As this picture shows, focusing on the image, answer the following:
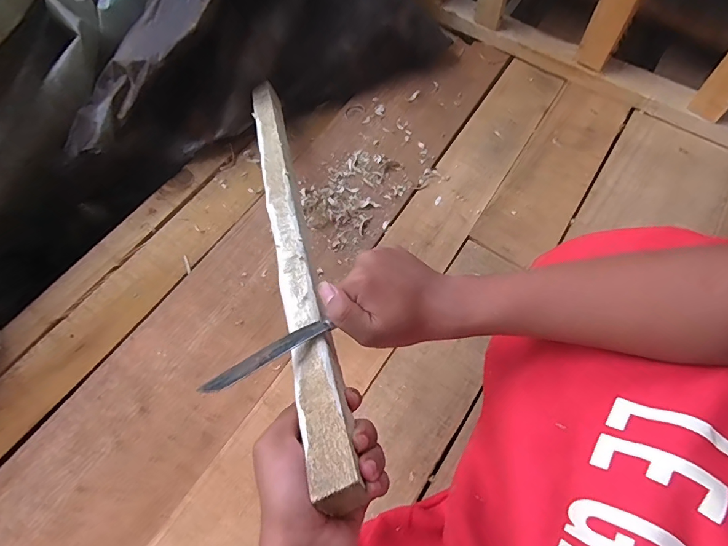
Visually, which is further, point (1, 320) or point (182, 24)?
point (1, 320)

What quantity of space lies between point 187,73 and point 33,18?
0.284m

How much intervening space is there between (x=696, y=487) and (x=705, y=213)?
511mm

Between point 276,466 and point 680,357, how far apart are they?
323mm

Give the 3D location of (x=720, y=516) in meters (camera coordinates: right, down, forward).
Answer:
(0.245, 0.167, 0.295)

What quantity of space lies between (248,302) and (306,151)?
0.925 ft

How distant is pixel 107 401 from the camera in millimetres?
558

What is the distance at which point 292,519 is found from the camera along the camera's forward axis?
0.865 feet

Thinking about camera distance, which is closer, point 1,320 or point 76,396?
point 76,396

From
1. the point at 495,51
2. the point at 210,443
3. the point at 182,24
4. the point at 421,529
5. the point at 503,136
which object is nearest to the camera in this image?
the point at 421,529

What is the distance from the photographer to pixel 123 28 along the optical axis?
0.707 metres

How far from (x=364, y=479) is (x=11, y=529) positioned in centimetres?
48.7

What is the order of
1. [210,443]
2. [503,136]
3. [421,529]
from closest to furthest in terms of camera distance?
[421,529] < [210,443] < [503,136]

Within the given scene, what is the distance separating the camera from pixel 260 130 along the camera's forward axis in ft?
2.037

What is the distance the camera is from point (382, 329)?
13.95 inches

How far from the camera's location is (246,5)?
26.47 inches

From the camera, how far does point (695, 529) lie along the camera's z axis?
0.298m

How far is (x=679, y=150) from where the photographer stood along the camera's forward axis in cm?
70.8

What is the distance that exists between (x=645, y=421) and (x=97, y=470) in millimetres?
593

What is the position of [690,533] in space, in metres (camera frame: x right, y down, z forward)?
(0.226, 0.180, 0.298)

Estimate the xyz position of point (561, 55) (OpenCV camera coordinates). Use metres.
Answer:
(0.358, -0.394, 0.778)

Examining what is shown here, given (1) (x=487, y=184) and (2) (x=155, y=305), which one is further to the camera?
(1) (x=487, y=184)

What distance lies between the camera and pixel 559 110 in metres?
0.760
